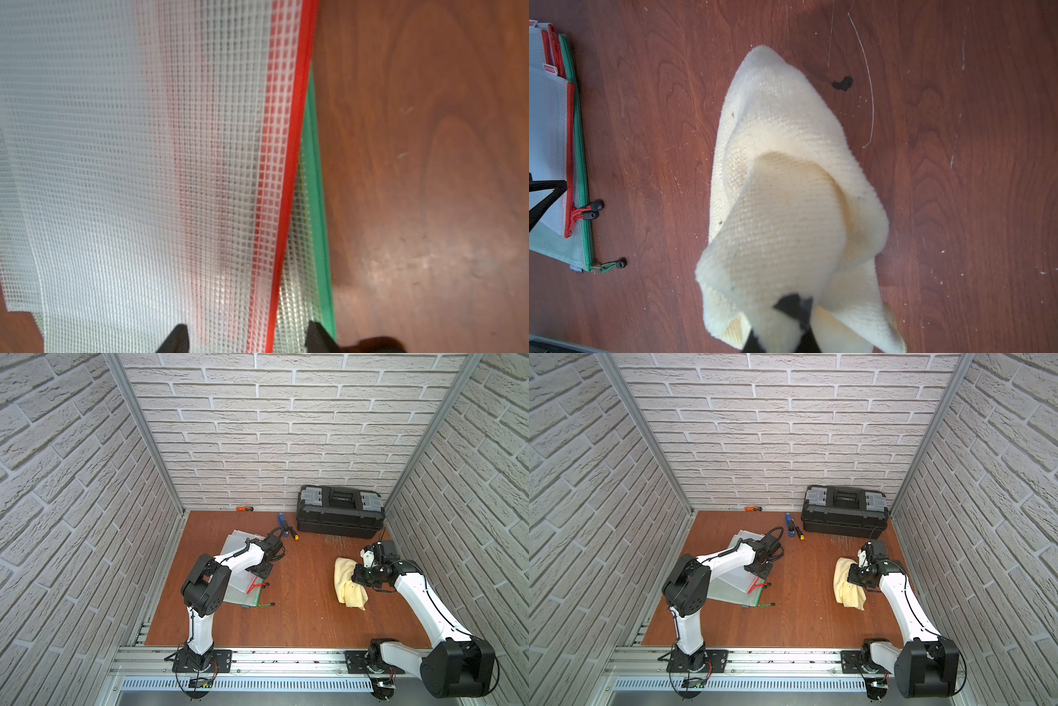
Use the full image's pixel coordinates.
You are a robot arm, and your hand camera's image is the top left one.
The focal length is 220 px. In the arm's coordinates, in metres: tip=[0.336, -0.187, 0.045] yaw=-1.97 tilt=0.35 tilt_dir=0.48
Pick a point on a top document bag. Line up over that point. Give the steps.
Top document bag: at (109, 171)
Spot straight below the gripper: (265, 288)
Offset right in the image ≈ -0.089 m
Offset up in the image ≈ 0.057 m
Image right, in the arm's axes = (cos(yaw), sin(yaw)) = (cos(-1.97), sin(-1.97)) = (-0.389, -0.921)
Image up, in the arm's axes = (-sin(yaw), cos(yaw)) = (0.921, -0.389)
Move = offset right × image right + offset up × image up = -0.089 × (-0.389, -0.921) + 0.057 × (0.921, -0.389) = (0.087, 0.060) m
Target = tip + move = (0.336, -0.187) + (0.087, 0.060) = (0.423, -0.127) m
Distance to move = √(0.087² + 0.060²) = 0.106 m
Lined up before moving (within 0.02 m)? 0.106 ≥ 0.02, so no
